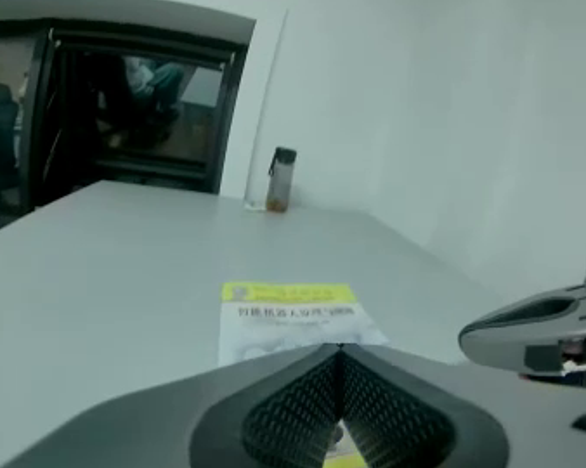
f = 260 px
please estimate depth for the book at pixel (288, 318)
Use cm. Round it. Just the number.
31
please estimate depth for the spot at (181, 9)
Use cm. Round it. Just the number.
70
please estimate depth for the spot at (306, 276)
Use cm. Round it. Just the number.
44
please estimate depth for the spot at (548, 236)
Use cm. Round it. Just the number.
42
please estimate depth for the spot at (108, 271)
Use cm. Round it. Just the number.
35
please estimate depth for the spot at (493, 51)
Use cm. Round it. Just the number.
53
